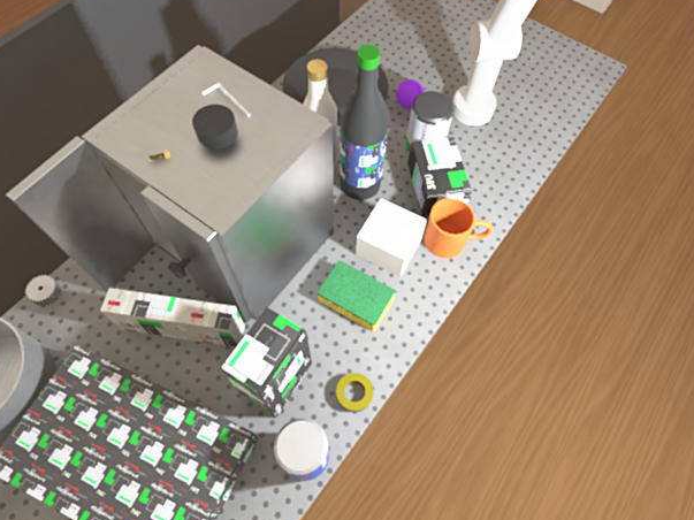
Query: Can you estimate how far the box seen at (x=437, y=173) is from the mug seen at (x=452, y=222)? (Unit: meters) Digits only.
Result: 0.092
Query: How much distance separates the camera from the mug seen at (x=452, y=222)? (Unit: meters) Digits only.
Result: 0.905
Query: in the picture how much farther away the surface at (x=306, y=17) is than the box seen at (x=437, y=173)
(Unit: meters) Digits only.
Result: 0.551
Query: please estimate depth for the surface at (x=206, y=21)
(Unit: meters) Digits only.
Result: 1.148
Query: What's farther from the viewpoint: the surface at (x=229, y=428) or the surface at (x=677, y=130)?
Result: surface at (x=677, y=130)
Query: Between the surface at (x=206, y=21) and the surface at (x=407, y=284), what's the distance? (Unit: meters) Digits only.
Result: 0.768
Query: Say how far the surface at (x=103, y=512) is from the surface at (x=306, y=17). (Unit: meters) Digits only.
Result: 1.293
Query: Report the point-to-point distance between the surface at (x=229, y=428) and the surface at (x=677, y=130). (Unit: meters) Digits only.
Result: 1.977
